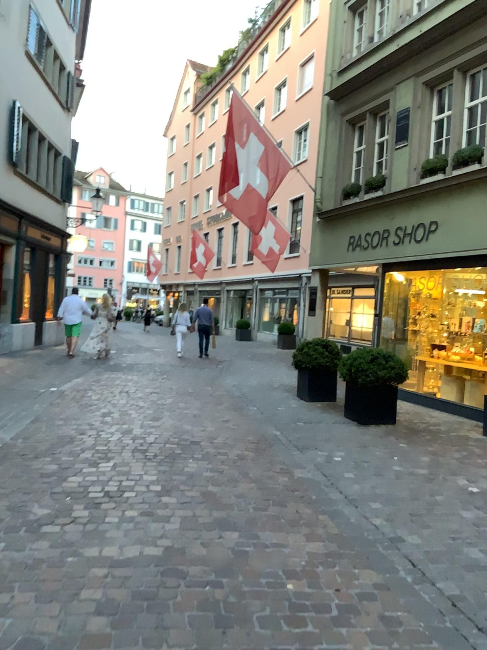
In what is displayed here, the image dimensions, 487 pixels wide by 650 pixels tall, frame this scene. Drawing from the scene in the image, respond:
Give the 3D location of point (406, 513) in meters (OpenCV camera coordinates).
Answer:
(1.16, 1.38, 3.84)

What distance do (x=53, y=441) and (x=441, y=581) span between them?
349 centimetres

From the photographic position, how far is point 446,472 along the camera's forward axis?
188 inches

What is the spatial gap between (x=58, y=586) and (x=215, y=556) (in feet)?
2.68

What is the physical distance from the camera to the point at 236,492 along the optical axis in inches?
154

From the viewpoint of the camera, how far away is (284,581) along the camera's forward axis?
8.89ft

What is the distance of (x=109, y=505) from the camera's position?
3510 millimetres

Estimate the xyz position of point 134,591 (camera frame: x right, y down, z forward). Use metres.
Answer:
(-0.49, 1.24, 2.46)

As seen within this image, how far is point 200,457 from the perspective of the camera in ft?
15.5

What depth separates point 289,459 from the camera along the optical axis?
4867 mm

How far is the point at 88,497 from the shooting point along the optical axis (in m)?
3.63

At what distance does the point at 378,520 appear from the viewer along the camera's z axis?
12.1ft

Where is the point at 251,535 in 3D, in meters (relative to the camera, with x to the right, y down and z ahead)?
(0.05, 1.29, 3.21)

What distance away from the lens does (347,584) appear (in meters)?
2.75
